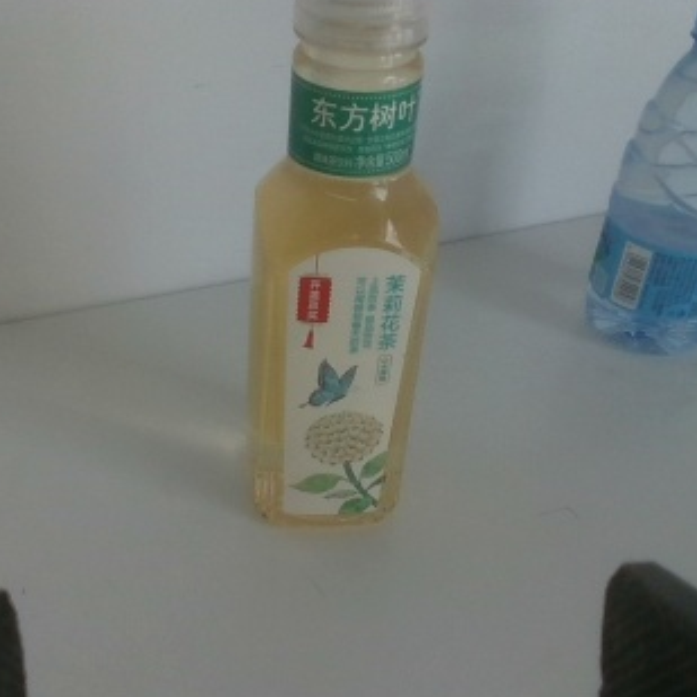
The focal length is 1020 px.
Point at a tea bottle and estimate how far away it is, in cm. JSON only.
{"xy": [341, 278], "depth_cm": 31.7}
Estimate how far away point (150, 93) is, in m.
0.47
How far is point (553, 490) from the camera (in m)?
0.42
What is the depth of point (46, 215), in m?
0.49
